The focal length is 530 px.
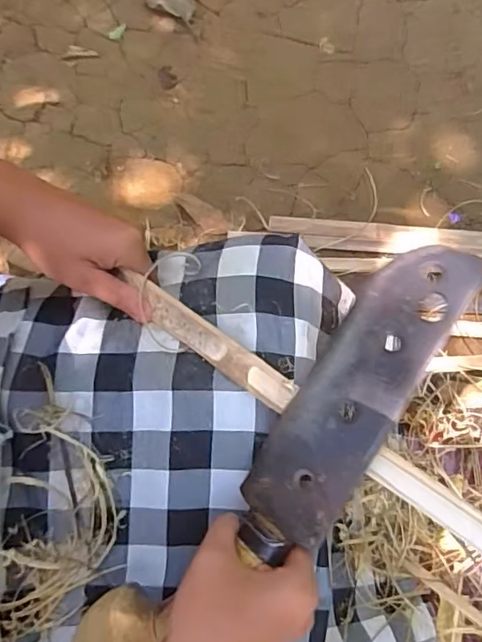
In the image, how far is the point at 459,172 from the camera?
1.10 meters

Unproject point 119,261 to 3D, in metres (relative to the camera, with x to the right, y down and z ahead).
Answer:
(-0.084, -0.042, 0.411)

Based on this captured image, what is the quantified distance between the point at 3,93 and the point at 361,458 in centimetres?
128.9

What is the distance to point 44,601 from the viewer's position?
1.314 feet

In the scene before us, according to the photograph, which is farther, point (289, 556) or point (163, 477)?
point (163, 477)

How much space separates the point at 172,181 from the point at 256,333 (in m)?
0.88

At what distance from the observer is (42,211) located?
1.307 feet

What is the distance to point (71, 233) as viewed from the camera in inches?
15.78

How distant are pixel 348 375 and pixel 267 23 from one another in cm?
121.6

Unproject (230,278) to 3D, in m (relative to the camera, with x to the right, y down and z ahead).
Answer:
(-0.004, -0.029, 0.402)

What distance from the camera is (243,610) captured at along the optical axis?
28.8 centimetres

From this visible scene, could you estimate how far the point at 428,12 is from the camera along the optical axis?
1246 mm

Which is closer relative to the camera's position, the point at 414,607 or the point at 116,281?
the point at 116,281

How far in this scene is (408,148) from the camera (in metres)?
1.15

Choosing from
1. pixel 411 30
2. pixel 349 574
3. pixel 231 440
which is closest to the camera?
pixel 231 440

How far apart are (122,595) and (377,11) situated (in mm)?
1360

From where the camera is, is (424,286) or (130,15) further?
(130,15)

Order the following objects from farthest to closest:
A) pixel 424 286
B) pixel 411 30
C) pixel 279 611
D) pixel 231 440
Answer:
pixel 411 30, pixel 231 440, pixel 424 286, pixel 279 611

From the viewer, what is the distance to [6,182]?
15.52 inches

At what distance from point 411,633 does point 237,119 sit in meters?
1.08

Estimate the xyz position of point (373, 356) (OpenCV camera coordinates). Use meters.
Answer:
(0.089, 0.025, 0.332)

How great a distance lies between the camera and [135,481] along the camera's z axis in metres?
0.40

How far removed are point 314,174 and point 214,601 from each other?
1.00 meters
